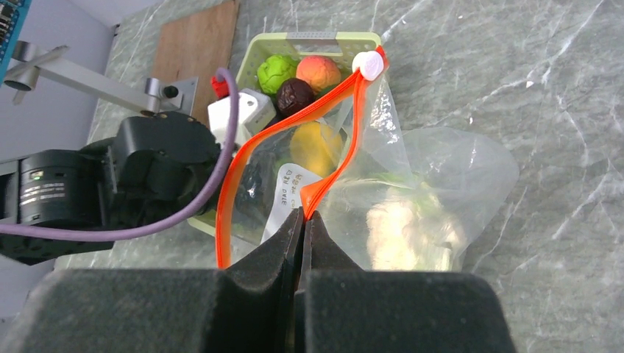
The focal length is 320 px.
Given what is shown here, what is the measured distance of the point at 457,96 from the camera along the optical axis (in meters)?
0.403

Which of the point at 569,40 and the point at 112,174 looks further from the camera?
the point at 569,40

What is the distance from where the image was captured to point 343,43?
1.351ft

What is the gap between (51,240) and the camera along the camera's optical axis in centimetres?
23.6

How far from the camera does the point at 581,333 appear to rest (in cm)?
29.5

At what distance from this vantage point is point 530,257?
12.86 inches

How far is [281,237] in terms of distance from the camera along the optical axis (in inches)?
4.12

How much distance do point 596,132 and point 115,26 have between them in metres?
1.103

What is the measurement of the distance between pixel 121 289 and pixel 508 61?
1.514 ft

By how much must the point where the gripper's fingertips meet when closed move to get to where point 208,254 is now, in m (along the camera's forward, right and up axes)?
(0.366, -0.171, -0.109)

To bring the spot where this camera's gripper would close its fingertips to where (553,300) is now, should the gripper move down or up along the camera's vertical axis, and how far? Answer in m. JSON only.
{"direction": "down", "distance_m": 0.104}

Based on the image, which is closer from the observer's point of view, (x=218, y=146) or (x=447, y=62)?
(x=218, y=146)

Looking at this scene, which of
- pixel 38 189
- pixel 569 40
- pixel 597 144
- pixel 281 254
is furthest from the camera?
pixel 569 40

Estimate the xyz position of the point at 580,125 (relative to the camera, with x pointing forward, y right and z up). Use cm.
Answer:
(33.7, 28.1, 5.3)

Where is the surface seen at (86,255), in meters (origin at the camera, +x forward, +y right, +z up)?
(0.660, -0.484, -0.168)

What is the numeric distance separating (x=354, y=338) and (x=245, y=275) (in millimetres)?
49

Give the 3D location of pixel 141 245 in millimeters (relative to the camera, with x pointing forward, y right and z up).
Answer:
(593, -330, -131)

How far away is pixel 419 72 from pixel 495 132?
0.425ft

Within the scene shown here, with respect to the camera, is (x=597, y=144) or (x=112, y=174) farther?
(x=597, y=144)

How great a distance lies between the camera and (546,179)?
33.8 centimetres

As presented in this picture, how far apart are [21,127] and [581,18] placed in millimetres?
1038

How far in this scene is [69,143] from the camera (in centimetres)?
79.7

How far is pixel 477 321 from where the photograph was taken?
3.0 cm

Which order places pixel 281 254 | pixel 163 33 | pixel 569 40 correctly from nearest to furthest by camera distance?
1. pixel 281 254
2. pixel 569 40
3. pixel 163 33

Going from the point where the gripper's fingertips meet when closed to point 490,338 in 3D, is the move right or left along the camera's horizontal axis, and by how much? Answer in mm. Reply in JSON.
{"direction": "right", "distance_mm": 21}

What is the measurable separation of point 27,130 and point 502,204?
955 millimetres

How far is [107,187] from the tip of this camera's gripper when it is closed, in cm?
20.7
